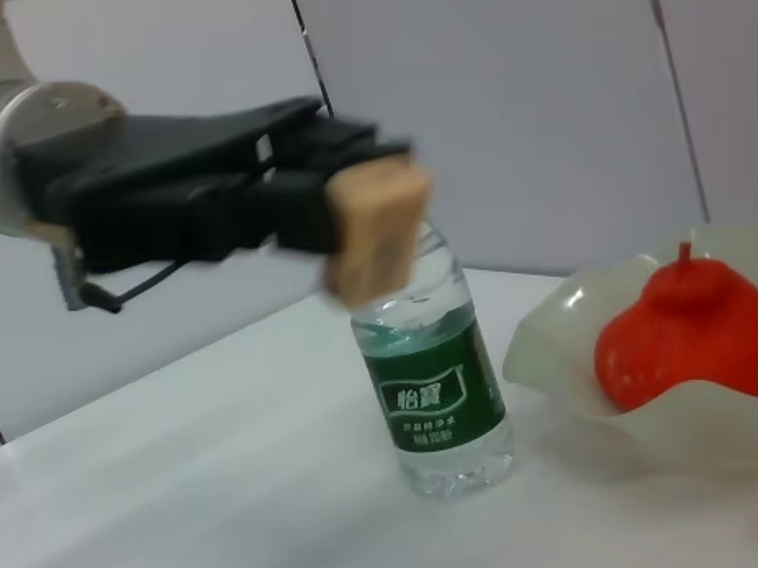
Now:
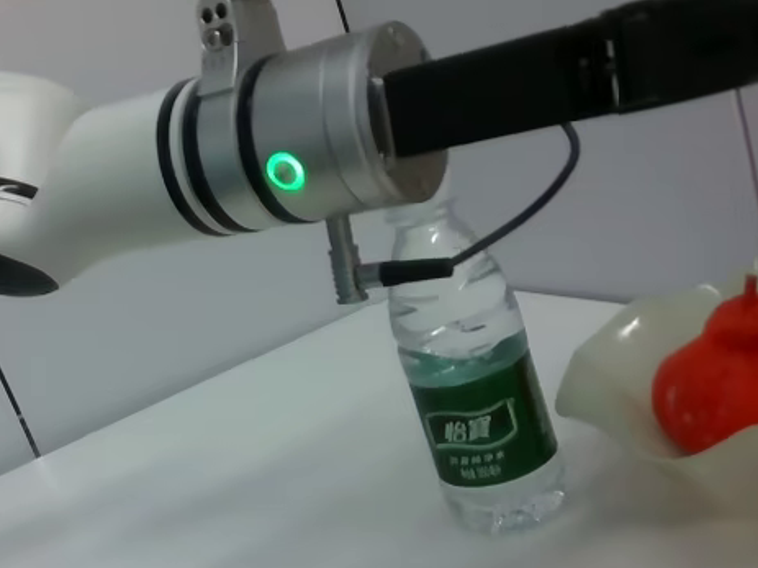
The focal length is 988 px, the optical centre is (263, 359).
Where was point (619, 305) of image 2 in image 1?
[563, 278]
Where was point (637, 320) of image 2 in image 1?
[581, 290]
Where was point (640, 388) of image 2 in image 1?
[584, 354]
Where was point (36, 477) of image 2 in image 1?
[2, 461]
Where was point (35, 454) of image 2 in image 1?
[1, 442]
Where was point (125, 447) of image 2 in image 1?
[91, 430]
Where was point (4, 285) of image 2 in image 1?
moved
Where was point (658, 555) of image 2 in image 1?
[601, 509]
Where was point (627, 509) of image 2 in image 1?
[572, 469]
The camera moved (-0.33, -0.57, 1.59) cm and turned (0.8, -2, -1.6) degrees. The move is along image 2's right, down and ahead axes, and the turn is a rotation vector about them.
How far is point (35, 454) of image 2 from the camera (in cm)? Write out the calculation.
In image 1: (1, 442)
Lens distortion: small
Corrected for the turn = (1, 442) rotated by (-0.8, 2, 1.6) degrees = (35, 448)
Parallax in y = 448 − 454 = -6 px, too small to triangulate
Depth ≈ 87.0 cm
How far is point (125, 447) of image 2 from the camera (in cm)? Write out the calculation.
In image 1: (91, 430)
Lens distortion: small
Corrected for the turn = (91, 430) rotated by (-0.8, 2, 1.6) degrees = (124, 439)
Parallax in y = 439 − 447 = -8 px, too small to triangulate
Depth ≈ 80.2 cm
